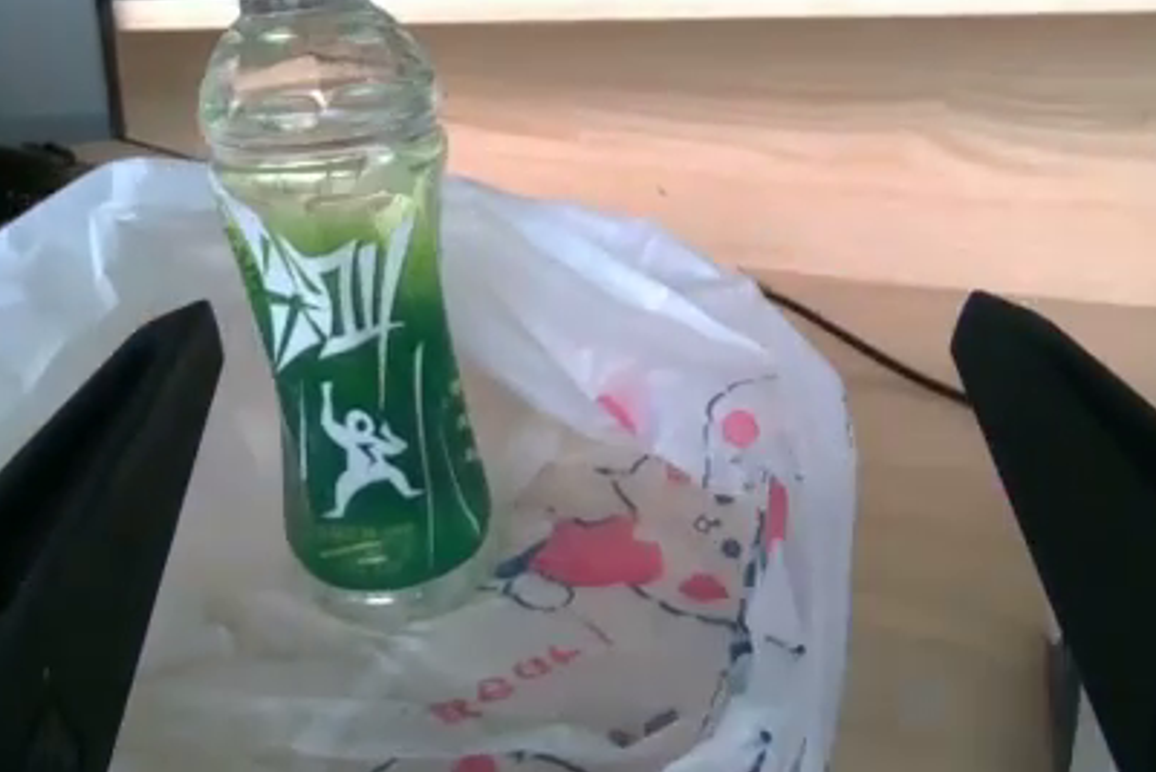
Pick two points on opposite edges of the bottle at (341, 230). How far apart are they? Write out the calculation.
Real size ~ 4.6 cm
Opposite edges: (236, 253), (437, 211)
Size in pixels = sqrt((437 - 236)**2 + (253 - 211)**2) = 205 px
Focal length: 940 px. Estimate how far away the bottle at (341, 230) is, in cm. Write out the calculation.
Distance = focal length * real size / size in pixels = 940 * 4.6 / 205 = 21.1 cm
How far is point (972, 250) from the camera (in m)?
0.542
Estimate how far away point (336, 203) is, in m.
0.200
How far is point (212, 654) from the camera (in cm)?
28.4
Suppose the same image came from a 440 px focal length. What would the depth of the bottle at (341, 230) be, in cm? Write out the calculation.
Distance = focal length * real size / size in pixels = 440 * 4.6 / 205 = 9.9 cm
